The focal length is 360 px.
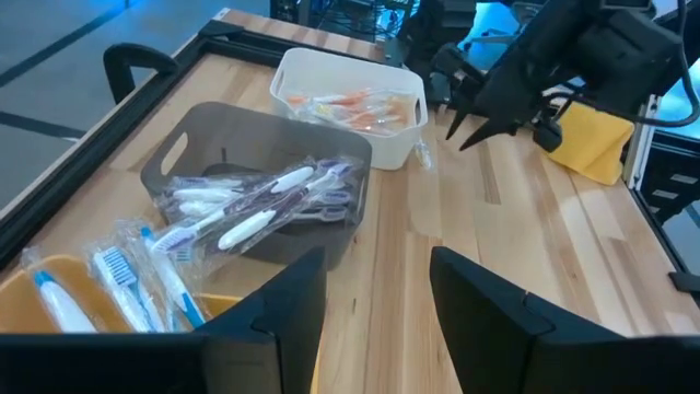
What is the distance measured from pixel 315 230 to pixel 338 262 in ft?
0.15

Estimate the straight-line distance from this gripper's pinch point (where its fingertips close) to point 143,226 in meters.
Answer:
0.22

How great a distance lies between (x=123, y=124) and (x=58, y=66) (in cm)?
200.9

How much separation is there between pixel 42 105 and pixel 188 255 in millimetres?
1979

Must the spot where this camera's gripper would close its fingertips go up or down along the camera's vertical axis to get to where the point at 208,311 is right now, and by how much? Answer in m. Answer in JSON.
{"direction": "down", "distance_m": 0.064}

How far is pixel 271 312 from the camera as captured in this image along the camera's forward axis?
0.06m

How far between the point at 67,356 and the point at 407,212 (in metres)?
0.42

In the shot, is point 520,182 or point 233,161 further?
point 520,182

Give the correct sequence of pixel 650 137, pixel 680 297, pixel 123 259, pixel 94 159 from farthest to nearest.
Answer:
pixel 650 137 → pixel 680 297 → pixel 94 159 → pixel 123 259

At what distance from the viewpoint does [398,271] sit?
0.38 meters

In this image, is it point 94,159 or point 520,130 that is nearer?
point 94,159

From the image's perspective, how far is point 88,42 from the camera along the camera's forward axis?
2.06 meters

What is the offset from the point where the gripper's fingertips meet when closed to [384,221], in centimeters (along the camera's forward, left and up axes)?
(31.4, -2.8, -0.6)

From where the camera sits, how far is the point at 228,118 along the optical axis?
0.39 m

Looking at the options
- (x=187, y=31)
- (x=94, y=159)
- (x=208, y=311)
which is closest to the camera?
(x=208, y=311)

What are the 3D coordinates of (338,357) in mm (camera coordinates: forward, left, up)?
(309, 12, -137)

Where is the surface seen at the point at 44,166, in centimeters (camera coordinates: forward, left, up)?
(140.9, 123.9, 13.5)

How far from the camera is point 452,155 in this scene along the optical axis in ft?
1.76

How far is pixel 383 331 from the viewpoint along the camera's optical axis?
332mm

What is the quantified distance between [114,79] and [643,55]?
64.5cm

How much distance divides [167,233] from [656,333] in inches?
19.78

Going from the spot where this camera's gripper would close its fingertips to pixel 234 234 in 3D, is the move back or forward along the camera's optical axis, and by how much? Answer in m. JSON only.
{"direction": "forward", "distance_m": 0.181}

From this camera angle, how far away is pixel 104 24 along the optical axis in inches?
87.35

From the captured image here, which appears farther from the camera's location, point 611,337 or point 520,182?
point 520,182

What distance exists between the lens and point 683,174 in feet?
2.13

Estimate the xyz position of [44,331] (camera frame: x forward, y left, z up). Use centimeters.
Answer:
(24.5, 21.5, -9.1)

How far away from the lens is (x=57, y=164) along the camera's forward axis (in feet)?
1.22
